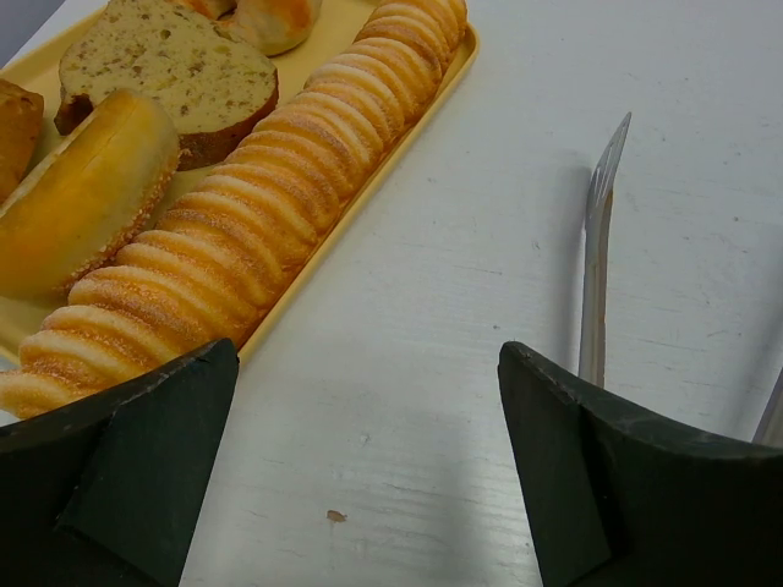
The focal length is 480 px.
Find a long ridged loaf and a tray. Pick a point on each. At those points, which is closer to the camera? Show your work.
Long ridged loaf: at (233, 232), depth ≈ 18.6 cm
Tray: at (294, 296), depth ≈ 21.5 cm
Depths: 18.6 < 21.5
Closer to the camera: long ridged loaf
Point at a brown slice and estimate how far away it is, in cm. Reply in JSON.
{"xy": [158, 67], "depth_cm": 24.6}
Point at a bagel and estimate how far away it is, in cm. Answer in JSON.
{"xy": [75, 196], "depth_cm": 16.2}
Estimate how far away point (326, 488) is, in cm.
17.5
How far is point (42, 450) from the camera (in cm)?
6.8
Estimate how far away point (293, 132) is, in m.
0.22
